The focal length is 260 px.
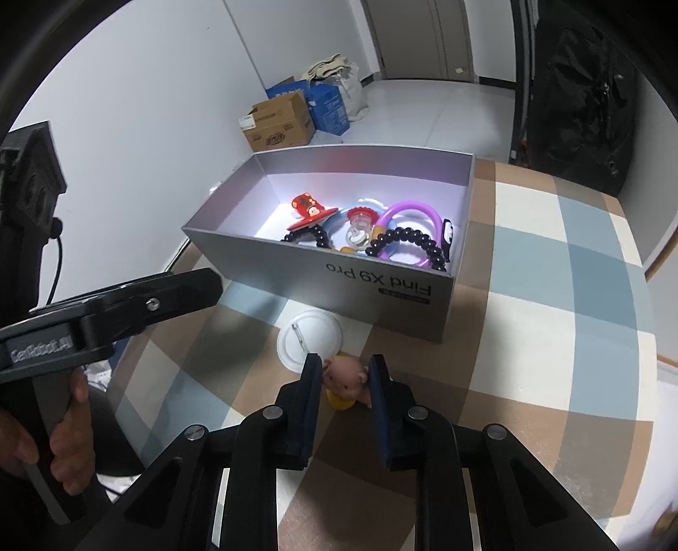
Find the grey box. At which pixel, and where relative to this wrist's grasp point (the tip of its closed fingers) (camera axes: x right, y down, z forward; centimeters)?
(373, 280), offset (1.1, -4.3, -1.8)

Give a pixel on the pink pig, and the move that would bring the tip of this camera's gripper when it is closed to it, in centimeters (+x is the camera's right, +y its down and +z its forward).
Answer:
[345,379], offset (-0.1, 0.1, -1.7)

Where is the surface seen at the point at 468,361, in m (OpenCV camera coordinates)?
(0.066, 0.036, 0.127)

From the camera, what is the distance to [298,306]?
0.175 m

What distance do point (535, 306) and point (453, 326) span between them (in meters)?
0.057

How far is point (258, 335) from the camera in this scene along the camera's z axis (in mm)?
170

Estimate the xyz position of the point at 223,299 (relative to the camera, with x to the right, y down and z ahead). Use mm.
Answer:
(-100, 4, 197)

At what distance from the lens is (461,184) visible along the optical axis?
0.482 ft

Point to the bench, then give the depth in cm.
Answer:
(551, 339), 11.7 cm

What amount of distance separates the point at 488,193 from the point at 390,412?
0.659ft

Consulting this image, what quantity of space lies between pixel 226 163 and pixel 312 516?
1.208 meters

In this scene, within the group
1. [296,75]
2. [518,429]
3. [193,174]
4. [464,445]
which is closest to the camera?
[464,445]

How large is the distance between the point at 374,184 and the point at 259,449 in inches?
7.03

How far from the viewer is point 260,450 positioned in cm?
5.8

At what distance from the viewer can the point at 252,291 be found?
0.193 meters

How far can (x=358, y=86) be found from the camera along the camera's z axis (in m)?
1.161

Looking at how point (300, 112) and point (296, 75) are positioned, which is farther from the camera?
point (296, 75)

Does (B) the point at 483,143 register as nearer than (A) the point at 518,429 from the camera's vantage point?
No

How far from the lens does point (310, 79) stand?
1.005m

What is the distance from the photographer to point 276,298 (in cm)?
18.3
